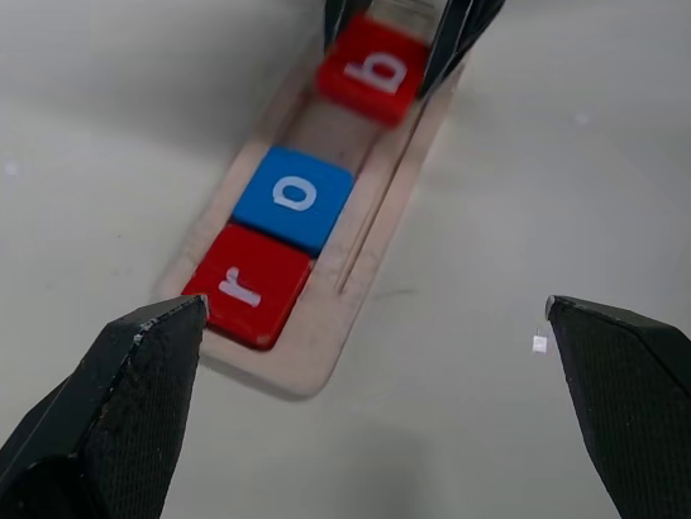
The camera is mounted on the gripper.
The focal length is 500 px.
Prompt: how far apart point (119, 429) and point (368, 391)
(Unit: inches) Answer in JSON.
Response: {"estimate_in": 3.6}

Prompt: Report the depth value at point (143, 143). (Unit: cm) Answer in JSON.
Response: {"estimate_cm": 17.7}

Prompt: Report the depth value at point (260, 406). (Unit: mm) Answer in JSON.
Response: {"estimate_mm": 141}

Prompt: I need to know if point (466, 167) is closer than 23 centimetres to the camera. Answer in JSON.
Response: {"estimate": true}

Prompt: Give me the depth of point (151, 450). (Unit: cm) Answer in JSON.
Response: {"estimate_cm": 7.2}

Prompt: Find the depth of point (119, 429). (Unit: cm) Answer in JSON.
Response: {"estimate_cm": 6.3}

